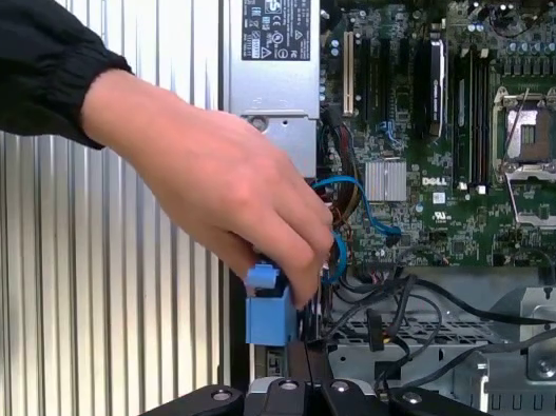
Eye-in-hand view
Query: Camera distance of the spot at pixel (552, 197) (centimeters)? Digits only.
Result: 46.1
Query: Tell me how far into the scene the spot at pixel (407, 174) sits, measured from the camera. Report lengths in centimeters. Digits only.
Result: 45.9
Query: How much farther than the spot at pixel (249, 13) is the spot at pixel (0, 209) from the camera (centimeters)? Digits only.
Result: 16.1
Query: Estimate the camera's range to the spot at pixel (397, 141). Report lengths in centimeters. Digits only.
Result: 45.9
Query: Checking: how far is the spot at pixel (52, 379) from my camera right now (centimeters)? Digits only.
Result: 46.6
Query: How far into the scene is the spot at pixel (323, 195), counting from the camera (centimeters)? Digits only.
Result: 41.8
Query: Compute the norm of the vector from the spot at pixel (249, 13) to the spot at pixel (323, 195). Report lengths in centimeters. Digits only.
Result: 18.0
